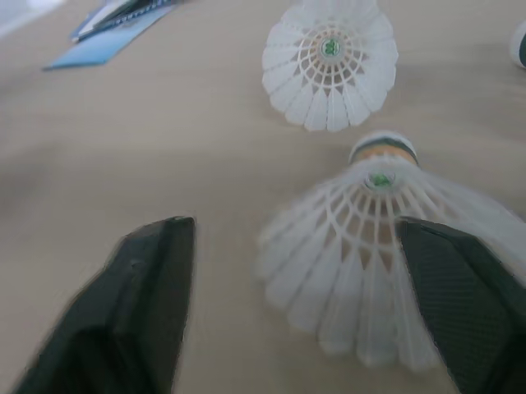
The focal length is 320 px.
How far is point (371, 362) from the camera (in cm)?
8.9
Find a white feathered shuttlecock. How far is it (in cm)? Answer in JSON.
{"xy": [331, 53], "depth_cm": 15.7}
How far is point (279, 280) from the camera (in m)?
0.114
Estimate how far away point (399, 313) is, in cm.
9.5
